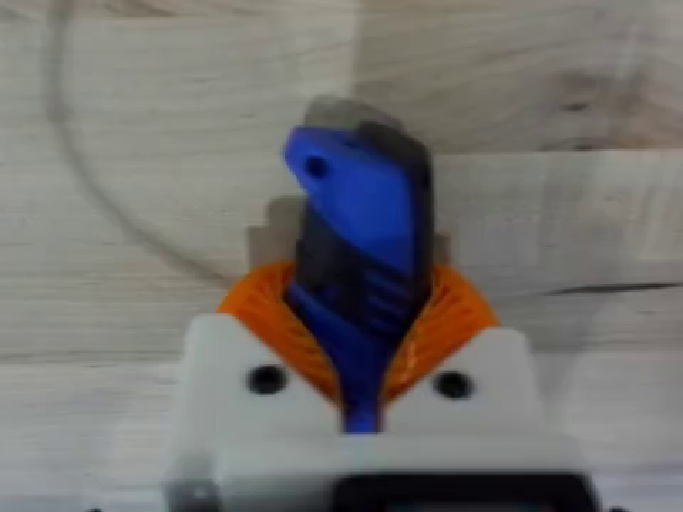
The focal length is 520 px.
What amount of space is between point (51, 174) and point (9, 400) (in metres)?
0.121

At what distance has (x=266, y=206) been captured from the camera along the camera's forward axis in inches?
7.63

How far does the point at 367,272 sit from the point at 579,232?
9.0cm

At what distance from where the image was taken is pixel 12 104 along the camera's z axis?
0.175 metres

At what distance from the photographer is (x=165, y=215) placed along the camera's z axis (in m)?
0.195

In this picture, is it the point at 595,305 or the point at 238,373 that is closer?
the point at 238,373

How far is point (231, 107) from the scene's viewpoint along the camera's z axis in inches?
6.91

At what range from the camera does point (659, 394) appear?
243 millimetres

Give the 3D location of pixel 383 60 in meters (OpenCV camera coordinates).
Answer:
(0.014, -0.064, 0.168)

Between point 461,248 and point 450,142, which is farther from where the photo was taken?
point 461,248

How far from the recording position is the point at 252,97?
6.85 inches

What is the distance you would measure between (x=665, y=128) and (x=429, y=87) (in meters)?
0.085

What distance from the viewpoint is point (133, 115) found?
6.97 inches

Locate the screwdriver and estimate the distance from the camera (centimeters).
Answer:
(363, 187), 16.6 centimeters

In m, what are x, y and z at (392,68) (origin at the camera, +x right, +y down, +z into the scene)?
(0.017, -0.061, 0.169)

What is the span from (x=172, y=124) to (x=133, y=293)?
0.075 m

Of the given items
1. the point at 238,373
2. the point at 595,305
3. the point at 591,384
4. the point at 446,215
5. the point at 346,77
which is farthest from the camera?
the point at 591,384

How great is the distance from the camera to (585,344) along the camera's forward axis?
0.227 m
